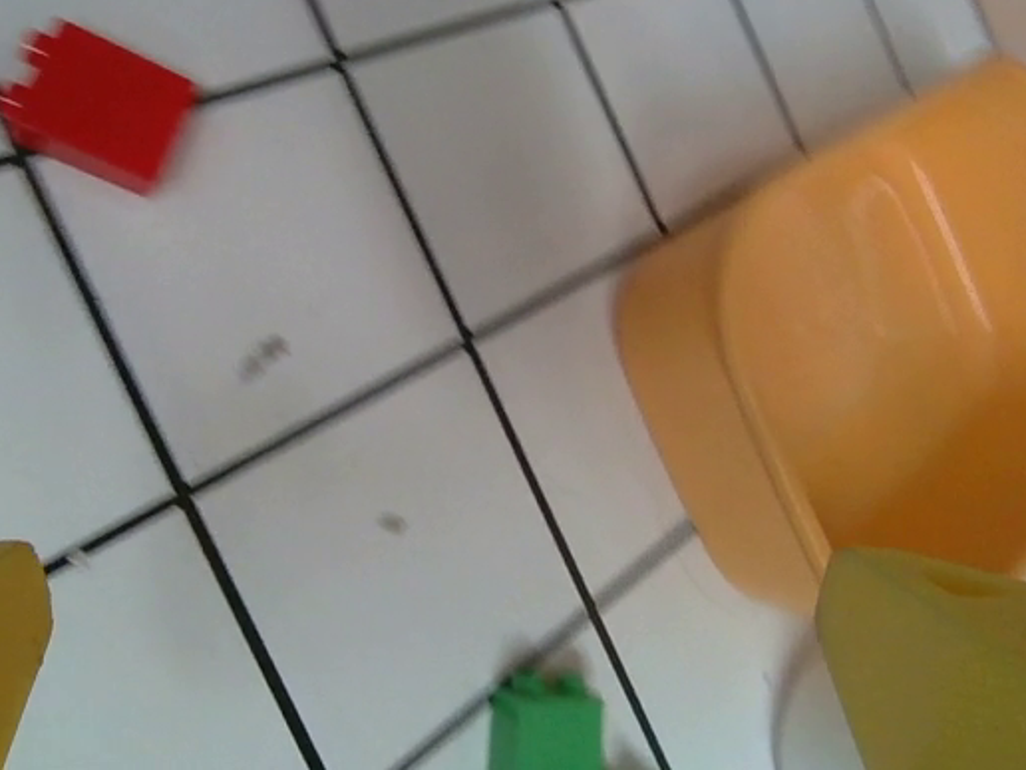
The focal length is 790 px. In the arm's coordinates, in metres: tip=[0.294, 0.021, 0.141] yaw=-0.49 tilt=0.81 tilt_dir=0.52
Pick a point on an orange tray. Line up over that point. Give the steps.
Orange tray: pixel (865, 353)
Where the gripper would land: (186, 511)
Error right in the image ≈ 0.287 m
Error up in the image ≈ 0.058 m
Image right, in the arm's axes = (cos(yaw), sin(yaw)) = (cos(-0.49), sin(-0.49)) = (0.882, -0.471)
Image up, in the arm's axes = (-sin(yaw), cos(yaw)) = (0.471, 0.882)
Move = error right · image right + error up · image up = 0.287 · (0.882, -0.471) + 0.058 · (0.471, 0.882) = (0.280, -0.084) m
Target = tip + move = (0.294, 0.021) + (0.280, -0.084) = (0.574, -0.063) m
Length of the move = √(0.280² + (-0.084)²) = 0.292 m
Lined up before moving (within 0.02 m)? 0.292 ≥ 0.02, so no
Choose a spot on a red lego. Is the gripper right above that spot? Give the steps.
Red lego: pixel (98, 108)
Where the gripper would land: (186, 511)
Error right in the image ≈ -0.031 m
Error up in the image ≈ 0.103 m
Image right, in the arm's axes = (cos(yaw), sin(yaw)) = (cos(-0.49), sin(-0.49)) = (0.882, -0.471)
Image up, in the arm's axes = (-sin(yaw), cos(yaw)) = (0.471, 0.882)
Move = error right · image right + error up · image up = -0.031 · (0.882, -0.471) + 0.103 · (0.471, 0.882) = (0.021, 0.105) m
Target = tip + move = (0.294, 0.021) + (0.021, 0.105) = (0.315, 0.126) m
Length of the move = √(0.021² + 0.105²) = 0.107 m
Lined up (within 0.02 m)? 0.107 ≥ 0.02, so no
